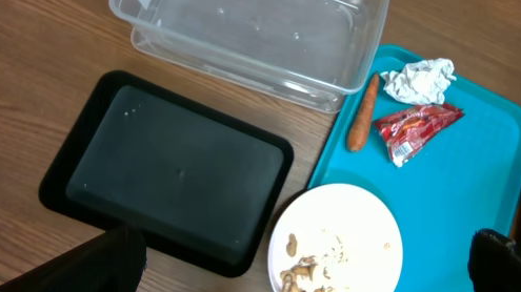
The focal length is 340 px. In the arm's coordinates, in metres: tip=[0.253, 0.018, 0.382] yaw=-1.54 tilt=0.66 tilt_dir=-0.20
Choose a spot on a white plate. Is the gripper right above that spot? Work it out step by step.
White plate: pixel (336, 210)
Spot straight below the gripper: (257, 197)
Error right in the picture ~ 0.108 m
Error up in the picture ~ -0.016 m
Picture right, in the arm's axes = (cos(yaw), sin(yaw)) = (cos(-1.54), sin(-1.54)) = (0.031, -1.000)
Picture up, in the arm's axes = (-sin(yaw), cos(yaw)) = (1.000, 0.031)
Move = error right * picture right + error up * picture up = 0.108 * (0.031, -1.000) + (-0.016) * (1.000, 0.031) = (-0.013, -0.108) m
New position = tip + move = (0.253, 0.018) + (-0.013, -0.108) = (0.240, -0.090) m
Length of the move = sqrt((-0.013)**2 + (-0.108)**2) = 0.109 m
Lined up (within 0.02 m)? 0.109 >= 0.02, so no
